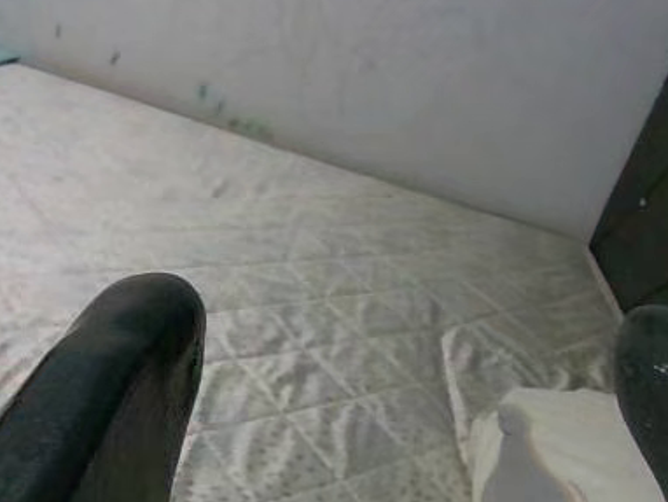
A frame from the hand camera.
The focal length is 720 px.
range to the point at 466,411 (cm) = 84.4
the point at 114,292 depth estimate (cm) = 9.4
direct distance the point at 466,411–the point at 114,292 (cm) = 79.6
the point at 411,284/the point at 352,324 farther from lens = point at 411,284
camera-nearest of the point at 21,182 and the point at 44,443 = point at 44,443
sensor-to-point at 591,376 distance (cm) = 99.3
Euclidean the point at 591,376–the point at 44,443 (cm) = 102.3
